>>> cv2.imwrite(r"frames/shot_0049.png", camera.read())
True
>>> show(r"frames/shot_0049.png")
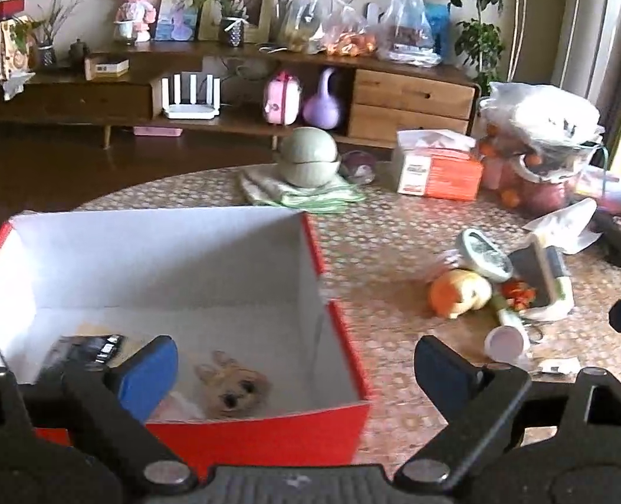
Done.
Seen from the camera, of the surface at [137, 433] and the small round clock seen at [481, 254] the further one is the small round clock seen at [481, 254].
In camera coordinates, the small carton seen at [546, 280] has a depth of 0.443 meters.
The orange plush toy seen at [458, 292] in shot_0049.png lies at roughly 0.414 meters from the camera.
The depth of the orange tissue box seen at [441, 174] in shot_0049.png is 0.647 meters.
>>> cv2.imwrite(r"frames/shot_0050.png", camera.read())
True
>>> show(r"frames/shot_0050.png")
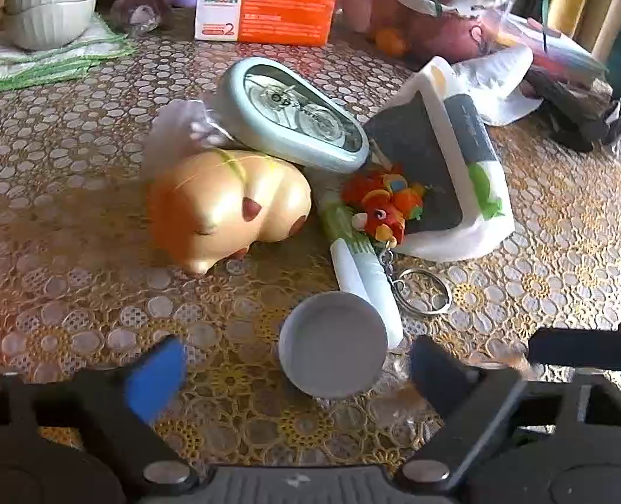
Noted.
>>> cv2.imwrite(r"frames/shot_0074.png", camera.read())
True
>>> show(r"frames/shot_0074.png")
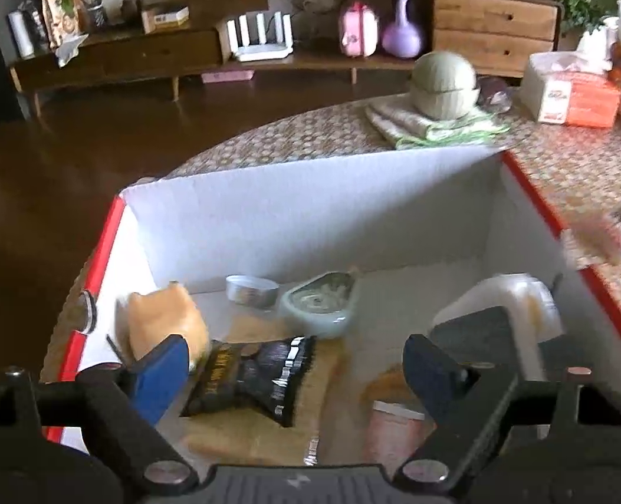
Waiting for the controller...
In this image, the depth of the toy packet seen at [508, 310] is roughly 0.215 meters.
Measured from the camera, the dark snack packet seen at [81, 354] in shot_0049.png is 0.283 meters away.
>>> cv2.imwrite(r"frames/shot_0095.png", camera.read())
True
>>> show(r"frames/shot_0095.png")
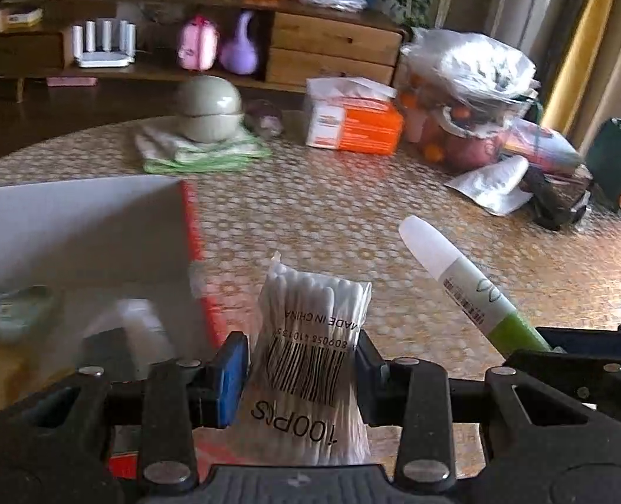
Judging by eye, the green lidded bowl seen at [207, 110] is 0.515 meters from the camera.
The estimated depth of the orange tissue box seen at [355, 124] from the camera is 0.595 meters.
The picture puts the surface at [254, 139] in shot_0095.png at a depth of 0.591 meters.
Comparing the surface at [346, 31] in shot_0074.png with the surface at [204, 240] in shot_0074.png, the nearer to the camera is the surface at [204, 240] in shot_0074.png.
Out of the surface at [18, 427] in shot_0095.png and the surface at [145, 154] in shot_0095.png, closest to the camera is the surface at [18, 427] in shot_0095.png.
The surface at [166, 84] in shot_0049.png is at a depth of 1.774 meters.
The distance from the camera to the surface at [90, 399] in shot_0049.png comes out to 0.081 meters.
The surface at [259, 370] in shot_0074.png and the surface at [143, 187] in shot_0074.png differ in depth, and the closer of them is the surface at [259, 370] in shot_0074.png.
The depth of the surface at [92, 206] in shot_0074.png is 1.363 meters.
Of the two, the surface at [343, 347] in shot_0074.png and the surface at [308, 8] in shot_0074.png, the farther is the surface at [308, 8] in shot_0074.png.
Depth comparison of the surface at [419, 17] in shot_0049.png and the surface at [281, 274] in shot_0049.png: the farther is the surface at [419, 17] in shot_0049.png.
